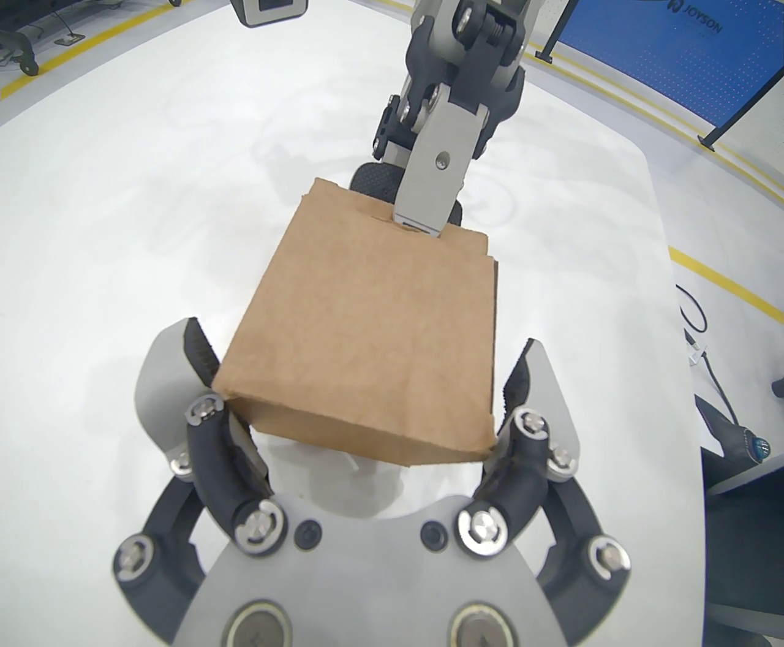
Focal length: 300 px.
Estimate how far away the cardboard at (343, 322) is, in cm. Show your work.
Real span ≈ 8.1 cm
Opposite edges: (255, 293), (492, 373)
Apparent span = √((492 - 255)² + (373 - 293)²) = 250 px
Depth = focal length · real span / apparent span = 300 · 8.1 / 250 = 9.7 cm
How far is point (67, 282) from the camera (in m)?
0.15
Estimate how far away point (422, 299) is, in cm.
10.3
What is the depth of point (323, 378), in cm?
8.1
